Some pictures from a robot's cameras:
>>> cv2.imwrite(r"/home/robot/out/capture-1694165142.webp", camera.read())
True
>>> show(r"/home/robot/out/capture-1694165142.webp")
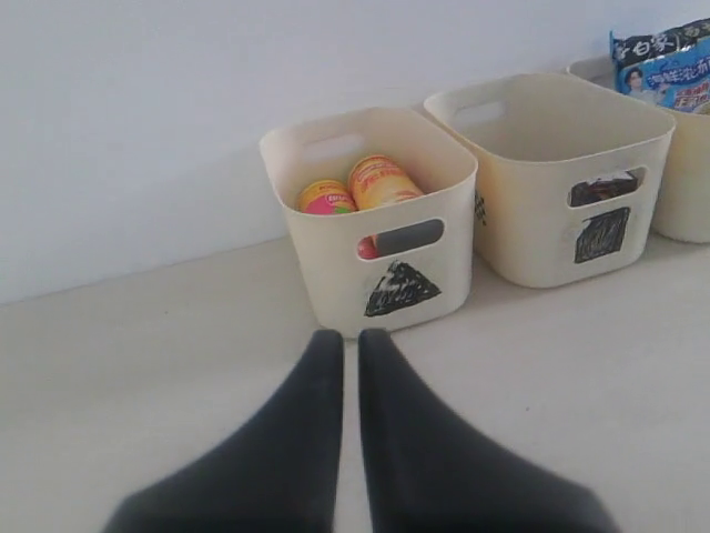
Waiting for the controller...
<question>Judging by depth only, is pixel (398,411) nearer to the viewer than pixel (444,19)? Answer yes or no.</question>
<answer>Yes.</answer>
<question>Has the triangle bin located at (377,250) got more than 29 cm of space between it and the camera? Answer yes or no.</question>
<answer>Yes.</answer>
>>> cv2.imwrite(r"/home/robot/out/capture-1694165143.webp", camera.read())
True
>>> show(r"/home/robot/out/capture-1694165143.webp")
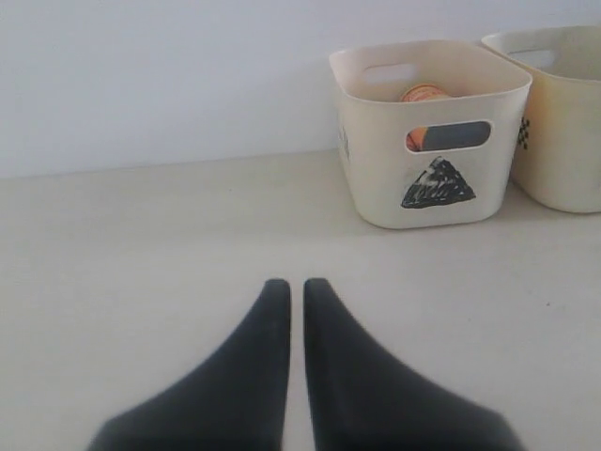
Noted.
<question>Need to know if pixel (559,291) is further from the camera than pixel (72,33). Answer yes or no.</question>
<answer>No.</answer>
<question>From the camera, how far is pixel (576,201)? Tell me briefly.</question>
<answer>The camera is separated from pixel (576,201) by 48 cm.</answer>
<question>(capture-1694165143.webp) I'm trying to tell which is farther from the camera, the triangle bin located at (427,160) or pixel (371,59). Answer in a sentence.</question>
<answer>From the camera's viewpoint, the farther of the triangle bin located at (427,160) and pixel (371,59) is pixel (371,59).</answer>
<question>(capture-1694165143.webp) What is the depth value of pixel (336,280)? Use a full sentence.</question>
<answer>The distance from the camera to pixel (336,280) comes out to 43 cm.</answer>
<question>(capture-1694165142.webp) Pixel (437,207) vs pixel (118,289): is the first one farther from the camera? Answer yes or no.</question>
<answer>No.</answer>
